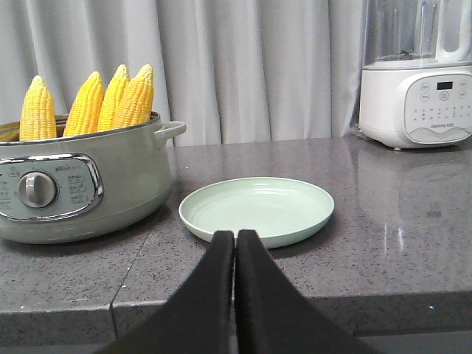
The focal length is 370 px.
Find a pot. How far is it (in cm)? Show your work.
Pixel: (72, 188)
Opposite edges: (83, 135), (103, 234)
Apparent size = √((103 - 83)² + (234 - 135)²) = 101 px
Physical size ≈ 12.1 cm
Depth = focal length × physical size / apparent size = 370 × 12.1 / 101 = 44.3 cm
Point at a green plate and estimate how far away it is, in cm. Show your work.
Pixel: (285, 209)
Opposite edges: (179, 212), (331, 212)
Apparent size = 331 - 179 = 152 px
Physical size ≈ 18.7 cm
Depth = focal length × physical size / apparent size = 370 × 18.7 / 152 = 45.5 cm
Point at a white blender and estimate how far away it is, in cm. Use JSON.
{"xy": [417, 70], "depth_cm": 70.2}
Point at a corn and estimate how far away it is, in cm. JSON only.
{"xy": [38, 117], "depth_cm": 52.7}
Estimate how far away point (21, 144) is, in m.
0.394
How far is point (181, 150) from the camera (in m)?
0.909
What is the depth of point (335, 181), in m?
0.614
